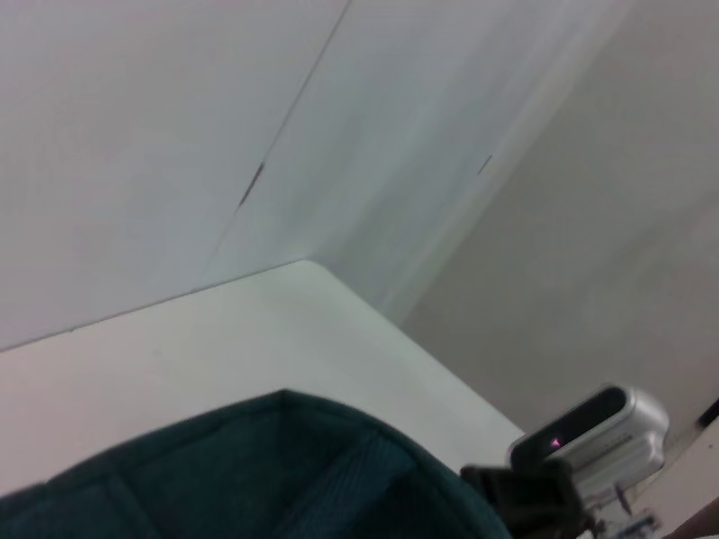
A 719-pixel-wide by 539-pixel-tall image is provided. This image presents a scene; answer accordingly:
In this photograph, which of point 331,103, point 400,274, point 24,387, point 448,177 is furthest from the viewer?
point 400,274

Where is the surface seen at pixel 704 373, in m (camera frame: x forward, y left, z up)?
(1.486, -0.758, -0.217)

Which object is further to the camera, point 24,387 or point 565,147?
point 565,147

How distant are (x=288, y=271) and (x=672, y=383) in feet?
3.571

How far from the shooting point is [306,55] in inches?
20.25

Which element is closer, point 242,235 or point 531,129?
point 242,235

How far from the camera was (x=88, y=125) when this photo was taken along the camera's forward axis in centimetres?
38.8

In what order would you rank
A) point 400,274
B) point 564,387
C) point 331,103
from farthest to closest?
point 564,387
point 400,274
point 331,103

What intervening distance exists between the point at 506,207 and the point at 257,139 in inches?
43.60

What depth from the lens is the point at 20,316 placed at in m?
0.466

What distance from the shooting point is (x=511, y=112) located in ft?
3.751

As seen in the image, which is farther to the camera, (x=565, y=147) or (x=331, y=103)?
(x=565, y=147)

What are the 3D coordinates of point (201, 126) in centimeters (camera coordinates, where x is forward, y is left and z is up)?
(47.4, 10.4, 10.1)

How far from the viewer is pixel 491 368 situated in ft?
5.493

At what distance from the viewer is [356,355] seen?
73.5 cm

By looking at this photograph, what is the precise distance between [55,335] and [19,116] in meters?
0.218

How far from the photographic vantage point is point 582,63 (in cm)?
133.1

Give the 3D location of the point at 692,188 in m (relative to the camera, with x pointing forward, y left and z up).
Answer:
(1.409, -0.694, 0.173)

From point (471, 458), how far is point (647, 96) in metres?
1.017

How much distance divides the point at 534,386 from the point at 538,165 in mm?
526

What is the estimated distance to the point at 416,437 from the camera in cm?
67.4

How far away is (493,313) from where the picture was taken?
163.8 centimetres

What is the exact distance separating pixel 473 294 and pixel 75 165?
1.328 meters
